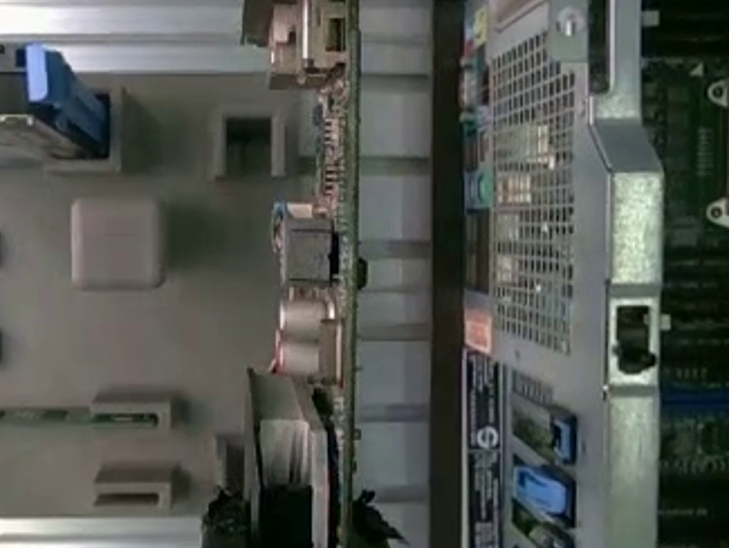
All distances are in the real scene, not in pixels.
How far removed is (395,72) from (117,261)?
8.12 inches

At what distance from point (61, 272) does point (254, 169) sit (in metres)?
0.105

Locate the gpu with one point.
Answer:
[321, 277]

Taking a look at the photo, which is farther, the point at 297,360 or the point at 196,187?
the point at 196,187

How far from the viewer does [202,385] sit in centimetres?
41.7

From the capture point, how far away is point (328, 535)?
0.129 metres

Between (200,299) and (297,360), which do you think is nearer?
(297,360)

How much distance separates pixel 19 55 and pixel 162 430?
0.637ft

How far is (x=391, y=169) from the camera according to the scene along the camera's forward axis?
1.415ft

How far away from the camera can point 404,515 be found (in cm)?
43.7

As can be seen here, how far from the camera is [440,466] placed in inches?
16.87

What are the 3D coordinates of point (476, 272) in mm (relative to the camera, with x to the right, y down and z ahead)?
(49, -1, 402)

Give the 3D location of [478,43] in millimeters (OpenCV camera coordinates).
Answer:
(49, -101, 393)

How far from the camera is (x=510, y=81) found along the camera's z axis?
35.6 cm

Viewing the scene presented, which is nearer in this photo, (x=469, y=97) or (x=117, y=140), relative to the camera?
(x=117, y=140)

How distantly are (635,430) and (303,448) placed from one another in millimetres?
167

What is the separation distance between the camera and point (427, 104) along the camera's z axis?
16.96 inches

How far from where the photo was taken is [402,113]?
0.430m
